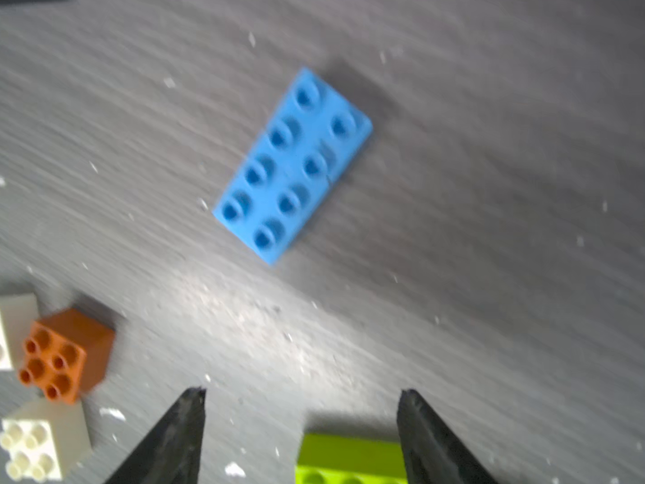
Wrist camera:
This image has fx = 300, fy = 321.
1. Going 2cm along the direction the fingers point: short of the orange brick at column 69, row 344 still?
Yes
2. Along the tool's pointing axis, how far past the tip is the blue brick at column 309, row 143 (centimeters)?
5cm
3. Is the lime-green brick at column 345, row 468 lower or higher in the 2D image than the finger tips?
Lower
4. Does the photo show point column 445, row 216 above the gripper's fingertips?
Yes
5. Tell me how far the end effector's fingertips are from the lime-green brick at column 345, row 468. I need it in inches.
2in
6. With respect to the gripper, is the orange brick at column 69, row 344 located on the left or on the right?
Left
